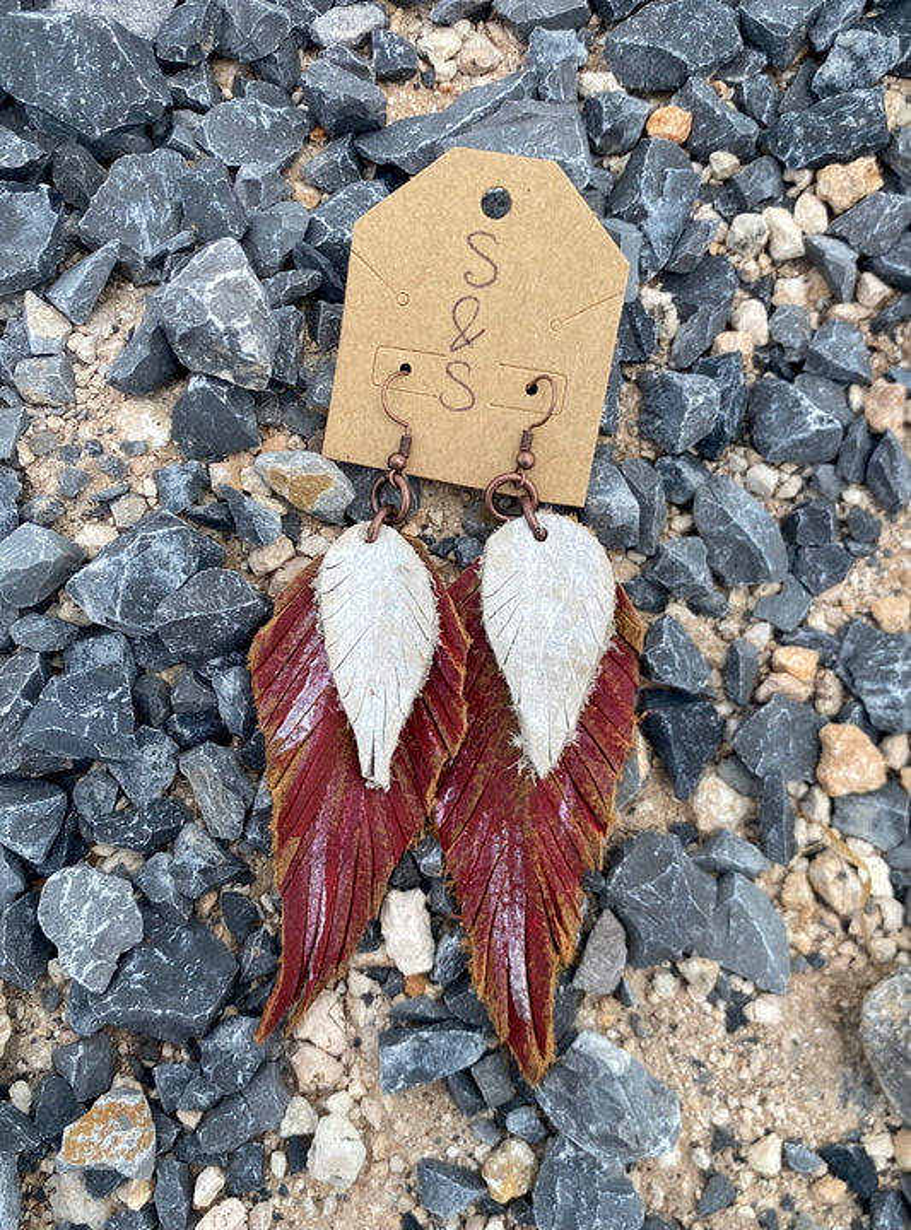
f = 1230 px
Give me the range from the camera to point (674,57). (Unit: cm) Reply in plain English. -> I'd estimate 25.8 centimeters.
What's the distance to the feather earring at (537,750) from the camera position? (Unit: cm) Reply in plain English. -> Maybe 23.2 centimeters.
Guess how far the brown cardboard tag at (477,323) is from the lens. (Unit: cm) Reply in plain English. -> Approximately 24.0 centimeters.
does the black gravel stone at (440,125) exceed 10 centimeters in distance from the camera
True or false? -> true
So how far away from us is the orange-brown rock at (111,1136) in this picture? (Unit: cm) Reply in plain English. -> About 22.3 centimeters from the camera.
